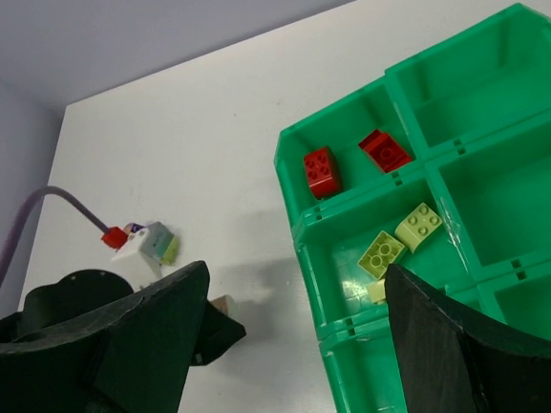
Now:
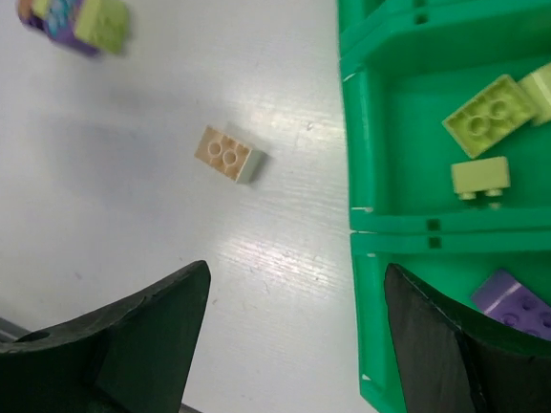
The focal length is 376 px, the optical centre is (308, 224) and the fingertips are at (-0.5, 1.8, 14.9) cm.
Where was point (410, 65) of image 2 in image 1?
[331, 237]
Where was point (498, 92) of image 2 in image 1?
[382, 240]
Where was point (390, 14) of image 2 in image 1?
[305, 218]
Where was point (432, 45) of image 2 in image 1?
[334, 225]
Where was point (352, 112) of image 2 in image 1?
[304, 270]
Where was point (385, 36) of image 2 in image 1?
[305, 228]
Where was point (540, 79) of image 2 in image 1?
[405, 227]
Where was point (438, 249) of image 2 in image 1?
[354, 335]
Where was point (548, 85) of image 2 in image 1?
[409, 229]
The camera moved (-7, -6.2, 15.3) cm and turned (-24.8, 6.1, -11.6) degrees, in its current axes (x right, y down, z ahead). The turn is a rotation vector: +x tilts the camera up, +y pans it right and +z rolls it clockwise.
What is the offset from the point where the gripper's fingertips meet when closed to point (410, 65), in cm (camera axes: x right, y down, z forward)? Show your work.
In image 1: (331, 237)
Lens distortion: small
With the camera's turn undone = (331, 237) rotated by (24.8, -6.1, 11.6) degrees = (305, 68)
Disparity in x = 305 - 410 = -105 px
Pixels from centre = 305 - 308 = -3 px
Depth = (focal length · move right - pixels from centre · move ahead) / disparity = (376 · (-7) - (-3) · 15.3) / (-105) = (-2632 - (-45.9)) / (-105) = -2586.1 / (-105) = 24.6 cm
Right of the camera = (x - centre x) · depth / focal length = (410 - 308) · 24.6 / 376 = 6.7 cm
Down from the camera = (y - centre y) · depth / focal length = (65 - 224) · 24.6 / 376 = -10.4 cm
Offset = (right, down, depth) - fingertips = (6.7, -10.4, 24.6) - (-0.5, 1.8, 14.9) = (7.2, -12.2, 9.7) cm
Between the fingers? no
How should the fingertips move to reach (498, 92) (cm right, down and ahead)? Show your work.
In image 1: (382, 240)
Lens distortion: small
With the camera's turn undone = (382, 240) rotated by (24.8, -6.1, 11.6) degrees = (357, 83)
Disparity in x = 357 - 498 = -141 px
Pixels from centre = 357 - 308 = 49 px
Depth = (focal length · move right - pixels from centre · move ahead) / disparity = (376 · (-7) - 49 · 15.3) / (-141) = (-2632 - 749.7) / (-141) = -3381.7 / (-141) = 24.0 cm
Right of the camera ≈ 12.2 cm
Down from the camera ≈ -8.6 cm
Offset = (right, down, depth) - fingertips = (12.2, -8.6, 24.0) - (-0.5, 1.8, 14.9) = (12.7, -10.4, 9.1) cm
Between the fingers? no
